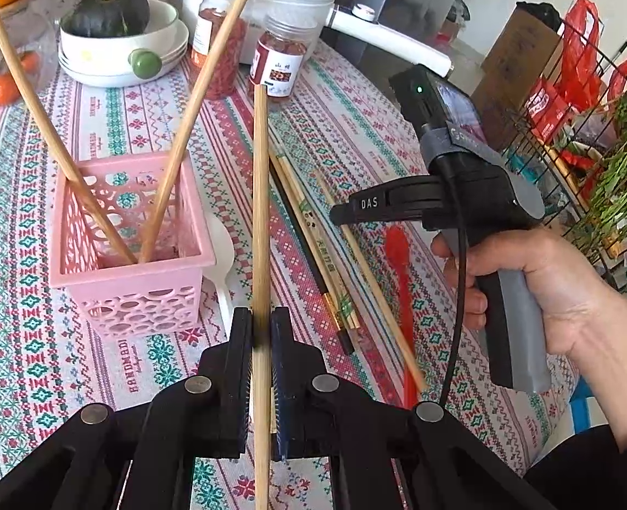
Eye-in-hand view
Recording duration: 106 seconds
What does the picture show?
A black gripper holds a chopstick above a patterned tablecloth with a pink basket, more chopsticks and spoons, while a hand at the right holds another gripper device.
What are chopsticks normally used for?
They are normally used for picking up and eating food.
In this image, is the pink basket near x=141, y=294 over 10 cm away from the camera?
Yes.
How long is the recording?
The recording is 106 seconds long.
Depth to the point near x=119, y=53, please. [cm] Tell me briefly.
About 27.0 cm.
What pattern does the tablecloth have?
It has colourful stripes made up of small geometric and floral motifs.
